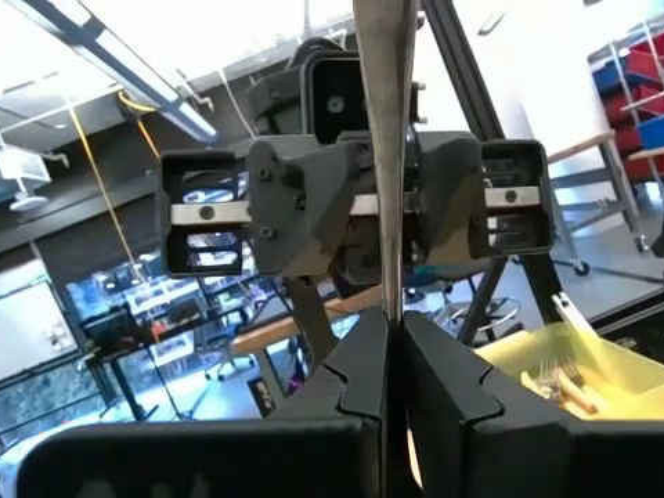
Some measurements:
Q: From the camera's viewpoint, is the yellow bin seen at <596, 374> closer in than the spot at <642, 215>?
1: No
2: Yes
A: 2
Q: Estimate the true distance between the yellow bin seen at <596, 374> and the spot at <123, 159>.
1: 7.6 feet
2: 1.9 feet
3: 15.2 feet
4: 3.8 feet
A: 3
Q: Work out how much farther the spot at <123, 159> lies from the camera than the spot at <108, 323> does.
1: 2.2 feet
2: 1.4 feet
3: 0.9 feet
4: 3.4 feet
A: 1
